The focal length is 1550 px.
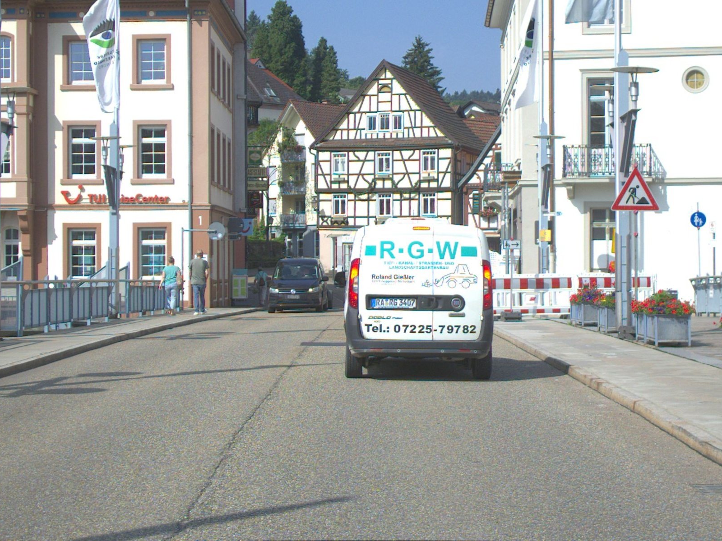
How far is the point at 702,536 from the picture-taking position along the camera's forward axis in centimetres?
831

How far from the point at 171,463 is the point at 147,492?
4.24 ft

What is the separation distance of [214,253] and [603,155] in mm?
15704

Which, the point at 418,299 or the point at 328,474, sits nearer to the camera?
the point at 328,474

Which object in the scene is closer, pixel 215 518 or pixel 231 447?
pixel 215 518

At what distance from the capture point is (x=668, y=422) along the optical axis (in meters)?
13.4

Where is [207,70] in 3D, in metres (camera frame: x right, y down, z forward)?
(-5.26, -6.82, 52.87)

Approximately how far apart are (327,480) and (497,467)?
147cm

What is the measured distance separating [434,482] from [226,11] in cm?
4536

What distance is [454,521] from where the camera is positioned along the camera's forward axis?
8.76m

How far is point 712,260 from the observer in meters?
42.1

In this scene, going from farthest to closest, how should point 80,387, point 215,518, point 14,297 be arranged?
point 14,297
point 80,387
point 215,518

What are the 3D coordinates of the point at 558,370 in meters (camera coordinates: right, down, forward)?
(2.57, 1.30, 20.17)

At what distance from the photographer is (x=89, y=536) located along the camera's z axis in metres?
8.38

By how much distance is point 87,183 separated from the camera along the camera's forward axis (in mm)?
53211

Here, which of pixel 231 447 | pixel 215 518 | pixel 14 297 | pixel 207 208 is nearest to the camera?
pixel 215 518

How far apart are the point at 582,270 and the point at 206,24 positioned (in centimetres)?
1733

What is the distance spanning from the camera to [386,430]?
13.0m

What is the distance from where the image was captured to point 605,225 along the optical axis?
42824mm

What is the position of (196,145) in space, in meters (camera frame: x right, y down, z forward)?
(-5.62, -4.24, 52.94)

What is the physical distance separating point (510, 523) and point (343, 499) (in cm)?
121

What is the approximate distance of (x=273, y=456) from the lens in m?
11.4
